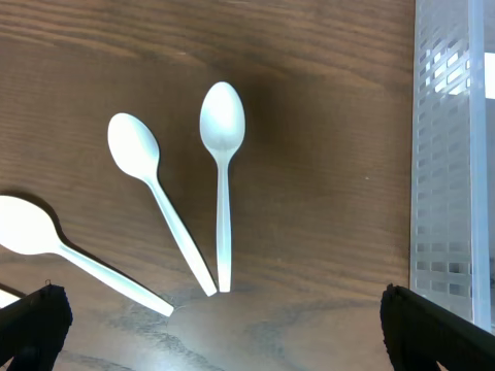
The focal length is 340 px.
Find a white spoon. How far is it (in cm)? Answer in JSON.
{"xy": [222, 111], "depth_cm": 27.6}
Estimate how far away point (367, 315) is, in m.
0.26
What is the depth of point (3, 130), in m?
0.28
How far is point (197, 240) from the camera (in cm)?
26.7
